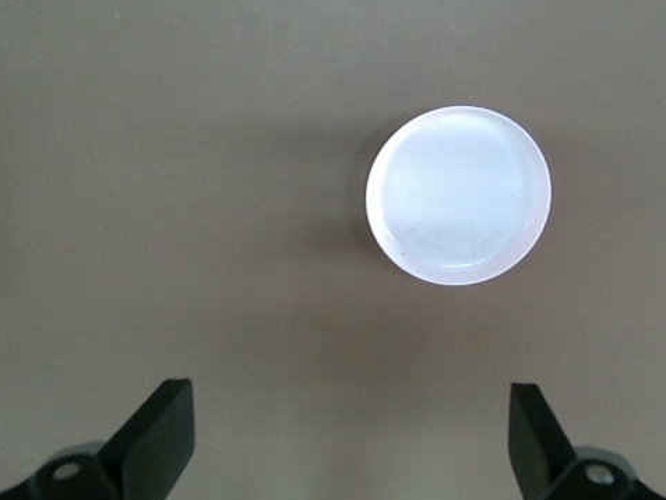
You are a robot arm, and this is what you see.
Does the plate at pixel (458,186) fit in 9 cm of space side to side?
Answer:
No
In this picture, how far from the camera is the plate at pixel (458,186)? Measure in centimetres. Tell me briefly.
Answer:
The depth at the plate at pixel (458,186) is 55.1 cm.
